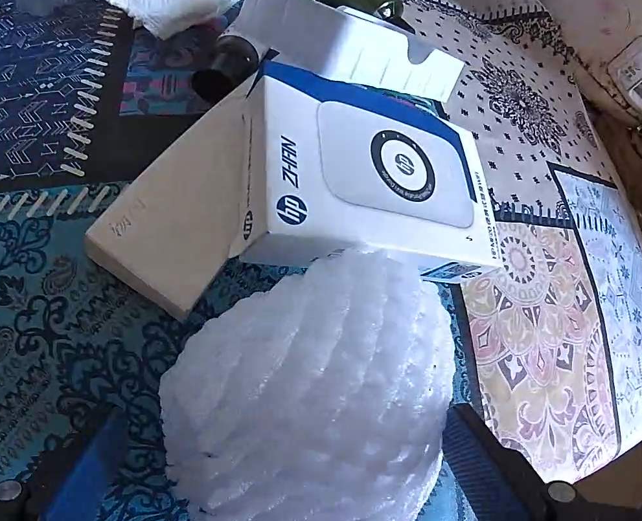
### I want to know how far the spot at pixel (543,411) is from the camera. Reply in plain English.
Around 7.2 in.

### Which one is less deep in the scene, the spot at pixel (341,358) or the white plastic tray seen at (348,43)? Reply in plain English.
Going with the spot at pixel (341,358).

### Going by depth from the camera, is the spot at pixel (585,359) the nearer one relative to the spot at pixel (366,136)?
No.

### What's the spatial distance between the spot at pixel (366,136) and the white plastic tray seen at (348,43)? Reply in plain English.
It's about 1.5 in.

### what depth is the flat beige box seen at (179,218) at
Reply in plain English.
Maybe 5.5 in.

